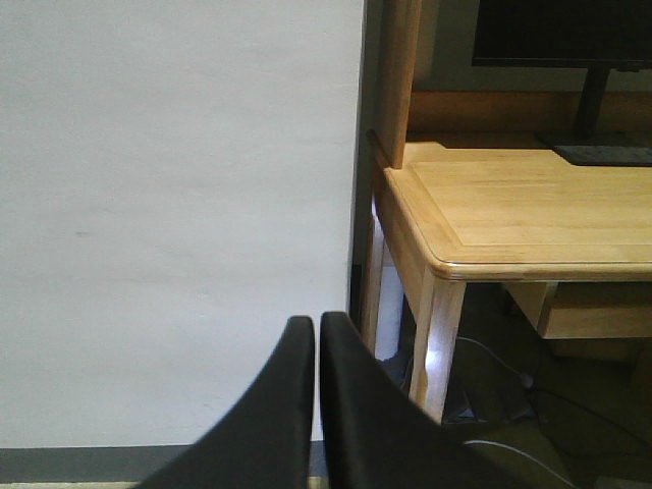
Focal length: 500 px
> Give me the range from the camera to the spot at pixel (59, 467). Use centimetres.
about 106.1 centimetres
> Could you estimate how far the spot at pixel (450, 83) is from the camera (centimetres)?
about 101.1 centimetres
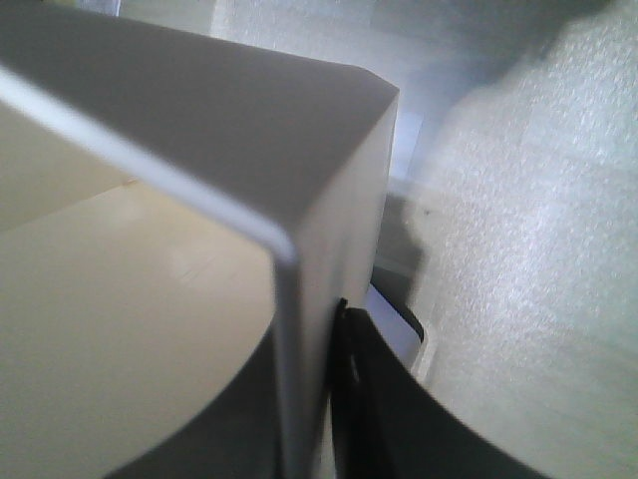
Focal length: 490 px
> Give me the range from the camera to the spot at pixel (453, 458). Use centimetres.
about 6.1 centimetres
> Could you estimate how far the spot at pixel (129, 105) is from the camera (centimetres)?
about 8.5 centimetres
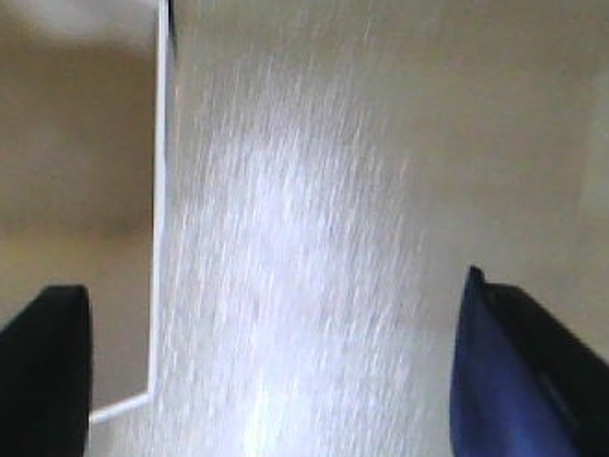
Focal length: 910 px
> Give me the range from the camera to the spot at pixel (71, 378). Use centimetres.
about 10.3 centimetres
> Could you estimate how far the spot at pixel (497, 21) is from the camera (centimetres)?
about 81.3 centimetres
